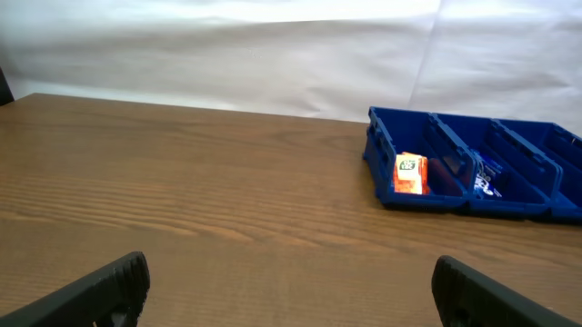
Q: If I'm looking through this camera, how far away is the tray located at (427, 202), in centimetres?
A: 36.0 centimetres
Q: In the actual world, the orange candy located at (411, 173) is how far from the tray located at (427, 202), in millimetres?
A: 41 millimetres
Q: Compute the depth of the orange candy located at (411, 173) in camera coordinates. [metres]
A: 0.377 metres
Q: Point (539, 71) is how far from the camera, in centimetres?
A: 52.2 centimetres
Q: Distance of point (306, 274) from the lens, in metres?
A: 0.289 metres
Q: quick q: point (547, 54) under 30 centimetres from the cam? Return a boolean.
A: False
